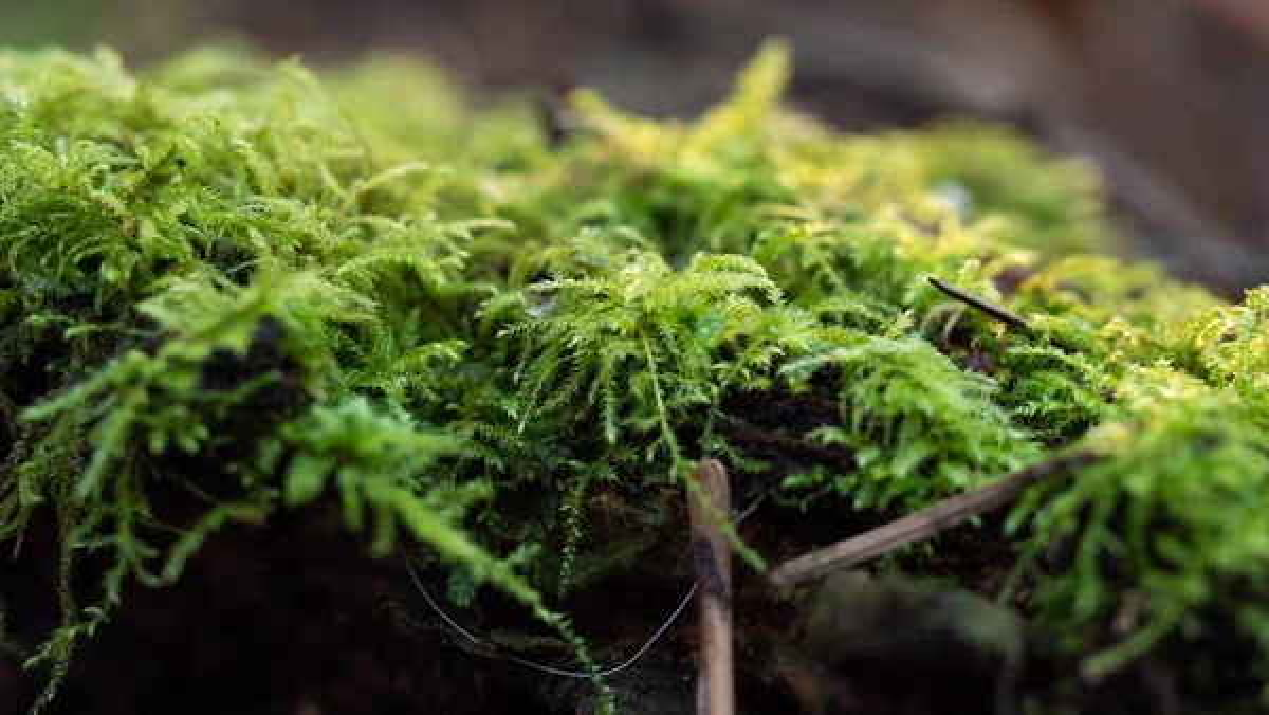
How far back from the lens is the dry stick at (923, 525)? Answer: I'd say 13.5 centimeters.
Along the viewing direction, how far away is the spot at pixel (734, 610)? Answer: 14.7 centimeters.
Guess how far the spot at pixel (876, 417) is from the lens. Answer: 14.2 centimeters or so.
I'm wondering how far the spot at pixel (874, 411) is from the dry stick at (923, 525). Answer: ~1.5 centimeters
